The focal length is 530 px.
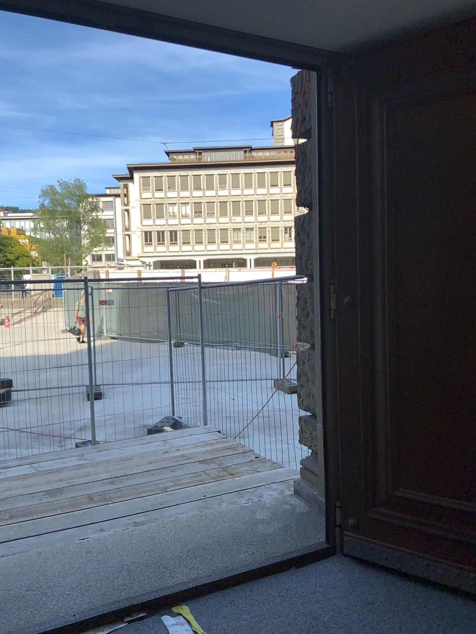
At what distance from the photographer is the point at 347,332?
3.02 m

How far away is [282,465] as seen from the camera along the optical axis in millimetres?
4660

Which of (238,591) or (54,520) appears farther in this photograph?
(54,520)

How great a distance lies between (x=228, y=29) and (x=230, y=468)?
3.41 metres

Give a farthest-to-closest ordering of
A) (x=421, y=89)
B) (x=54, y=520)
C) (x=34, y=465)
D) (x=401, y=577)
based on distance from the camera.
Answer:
(x=34, y=465) > (x=54, y=520) > (x=401, y=577) > (x=421, y=89)

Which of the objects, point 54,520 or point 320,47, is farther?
point 54,520

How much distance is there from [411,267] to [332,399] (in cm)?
88

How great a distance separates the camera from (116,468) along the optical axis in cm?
468

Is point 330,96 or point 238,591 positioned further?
point 330,96

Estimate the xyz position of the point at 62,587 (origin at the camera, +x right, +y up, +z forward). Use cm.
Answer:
(-92, -145, 277)

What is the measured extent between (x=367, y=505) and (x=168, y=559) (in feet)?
3.84

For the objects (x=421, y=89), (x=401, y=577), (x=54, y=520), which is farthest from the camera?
(x=54, y=520)

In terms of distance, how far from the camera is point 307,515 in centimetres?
361

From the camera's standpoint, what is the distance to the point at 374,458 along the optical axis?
295 cm

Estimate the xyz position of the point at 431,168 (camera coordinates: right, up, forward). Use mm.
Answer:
(978, 713, 2662)

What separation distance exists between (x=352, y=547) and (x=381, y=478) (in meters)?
0.48

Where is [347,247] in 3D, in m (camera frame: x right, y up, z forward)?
(0.62, 0.35, 2.98)

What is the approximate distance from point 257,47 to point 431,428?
2.23 meters

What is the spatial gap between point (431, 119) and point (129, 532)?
3.02m

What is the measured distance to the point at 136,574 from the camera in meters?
2.87

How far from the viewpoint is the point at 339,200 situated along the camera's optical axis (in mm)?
3008

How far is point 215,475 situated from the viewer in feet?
14.6

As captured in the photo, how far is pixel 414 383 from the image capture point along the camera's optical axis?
9.11ft
